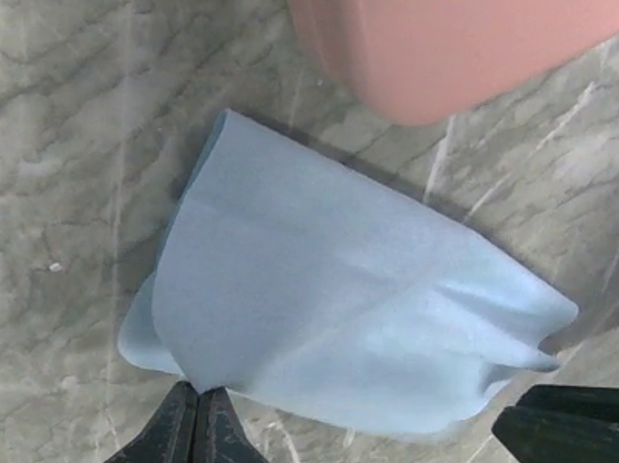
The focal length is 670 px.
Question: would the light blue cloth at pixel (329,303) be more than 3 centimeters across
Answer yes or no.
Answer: yes

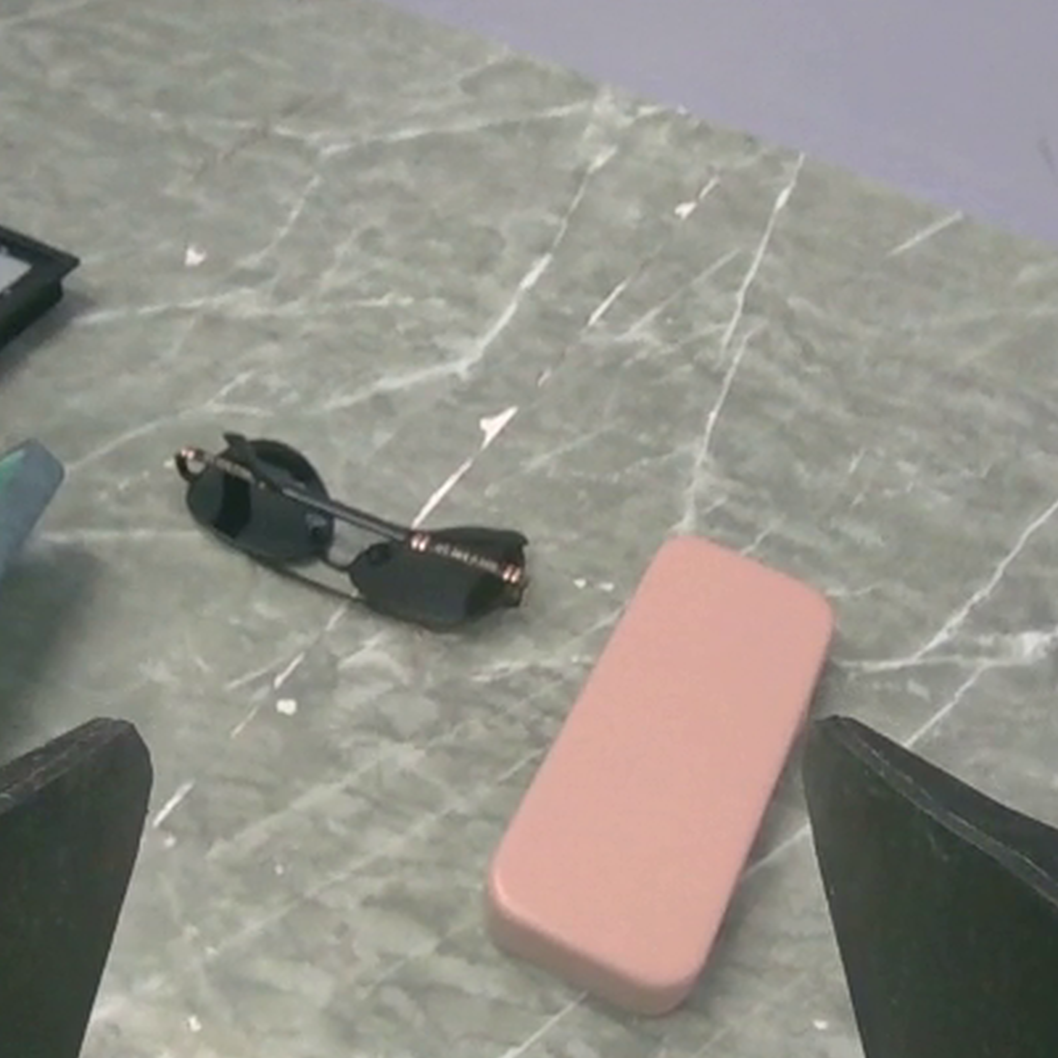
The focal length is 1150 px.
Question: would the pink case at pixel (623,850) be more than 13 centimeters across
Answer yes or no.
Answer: no

